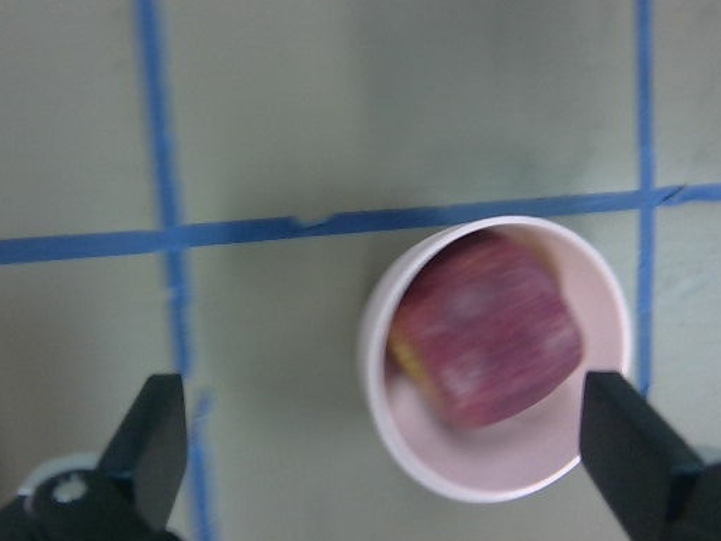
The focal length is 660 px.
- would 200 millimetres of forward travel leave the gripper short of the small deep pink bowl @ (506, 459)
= no
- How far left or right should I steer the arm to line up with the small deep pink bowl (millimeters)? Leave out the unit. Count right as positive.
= 62
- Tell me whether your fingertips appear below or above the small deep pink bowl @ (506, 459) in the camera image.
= above
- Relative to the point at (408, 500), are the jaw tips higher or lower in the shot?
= higher
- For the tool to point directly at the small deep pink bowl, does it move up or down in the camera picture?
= down
